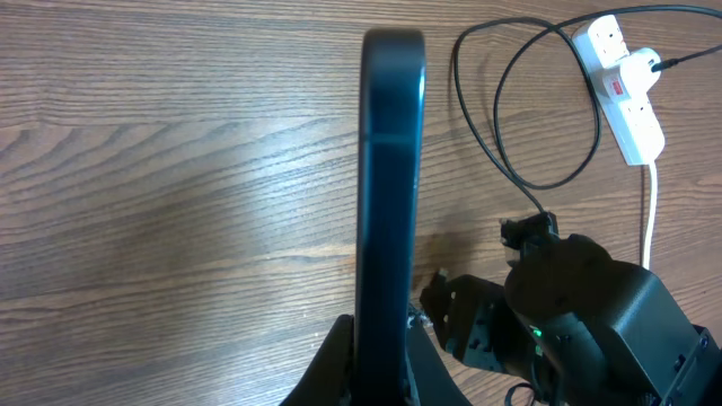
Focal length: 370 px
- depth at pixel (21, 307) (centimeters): 26.7
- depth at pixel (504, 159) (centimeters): 43.3
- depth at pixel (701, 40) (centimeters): 58.7
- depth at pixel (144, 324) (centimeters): 29.6
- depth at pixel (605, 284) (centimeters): 17.4
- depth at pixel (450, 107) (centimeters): 40.7
